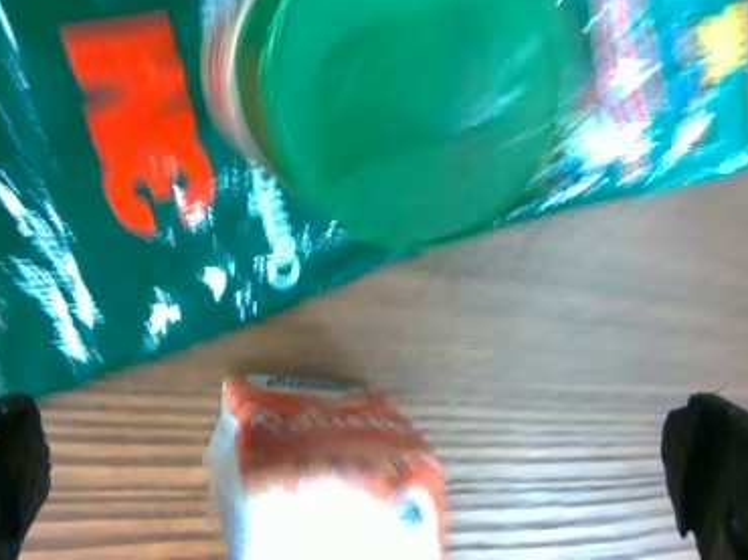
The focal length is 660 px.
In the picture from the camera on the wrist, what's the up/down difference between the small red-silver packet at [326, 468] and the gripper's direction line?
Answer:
4.9cm down
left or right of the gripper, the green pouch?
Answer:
Left
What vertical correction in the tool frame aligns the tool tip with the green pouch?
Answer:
4.2cm up
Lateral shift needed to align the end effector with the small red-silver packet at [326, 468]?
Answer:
0.8cm left
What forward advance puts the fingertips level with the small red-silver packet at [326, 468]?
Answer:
~3.6cm
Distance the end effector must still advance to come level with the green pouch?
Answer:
~10.0cm
